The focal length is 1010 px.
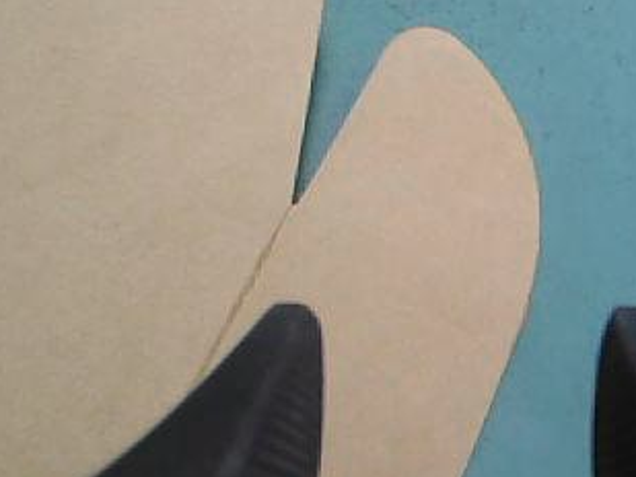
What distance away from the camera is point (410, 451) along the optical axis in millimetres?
384

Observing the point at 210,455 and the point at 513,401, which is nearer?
the point at 210,455

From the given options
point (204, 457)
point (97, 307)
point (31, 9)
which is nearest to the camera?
point (204, 457)

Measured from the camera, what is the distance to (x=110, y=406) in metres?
0.38

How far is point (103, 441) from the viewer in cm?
37.5

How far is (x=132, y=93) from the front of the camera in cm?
42.6

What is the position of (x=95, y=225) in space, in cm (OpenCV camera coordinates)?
(-8.3, -0.6, 40.3)

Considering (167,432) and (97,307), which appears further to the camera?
(97,307)

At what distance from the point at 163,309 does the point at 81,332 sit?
0.095 feet

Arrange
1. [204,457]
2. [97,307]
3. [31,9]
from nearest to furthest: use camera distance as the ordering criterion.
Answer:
[204,457] < [97,307] < [31,9]

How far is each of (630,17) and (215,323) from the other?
0.23m

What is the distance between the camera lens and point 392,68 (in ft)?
1.44

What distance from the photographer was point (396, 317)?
1.316 feet

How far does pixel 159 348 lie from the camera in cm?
38.8

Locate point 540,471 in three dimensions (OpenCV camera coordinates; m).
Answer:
(0.083, 0.086, 0.384)

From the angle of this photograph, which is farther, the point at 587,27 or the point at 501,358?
the point at 587,27

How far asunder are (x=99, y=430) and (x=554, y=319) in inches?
6.80

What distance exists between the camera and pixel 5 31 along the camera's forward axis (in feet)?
1.42

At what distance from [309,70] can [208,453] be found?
35.9cm

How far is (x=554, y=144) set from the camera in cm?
43.0

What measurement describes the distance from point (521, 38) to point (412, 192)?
9.4 cm

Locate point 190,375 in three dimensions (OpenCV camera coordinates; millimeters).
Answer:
(-45, 48, 386)
